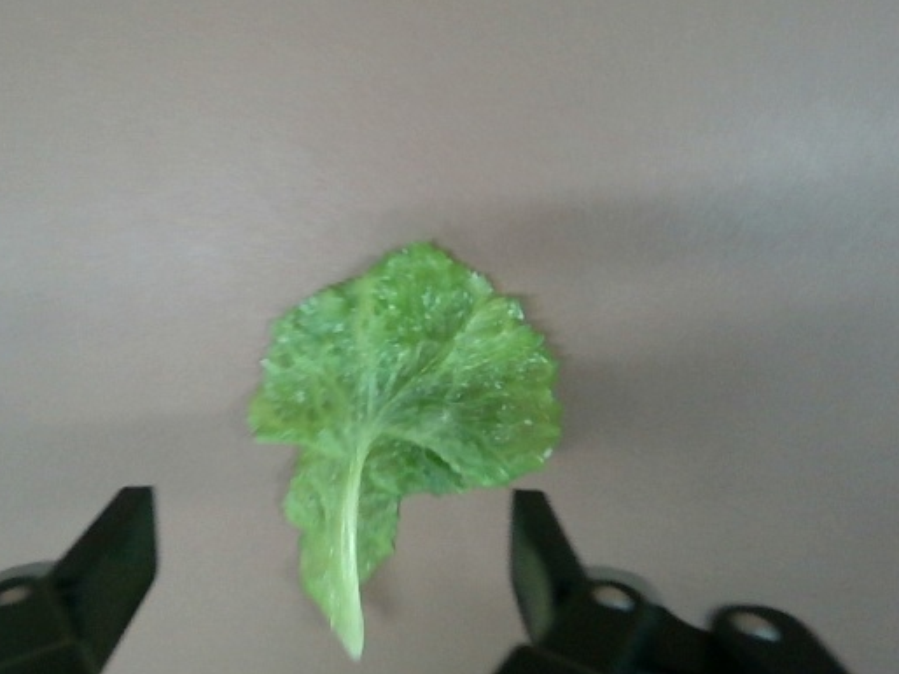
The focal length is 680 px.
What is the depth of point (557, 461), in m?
0.299
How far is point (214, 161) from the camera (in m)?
0.300
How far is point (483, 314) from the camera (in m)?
0.278
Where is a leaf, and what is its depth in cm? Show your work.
Pixel: (410, 375)
Edges: (289, 519), (501, 296)
Size in pixels = √((501 - 289)² + (519 - 296)²) = 308 px
Real size ≈ 13.8 cm
Distance = focal length · real size / size in pixels = 680 · 13.8 / 308 = 30.5 cm
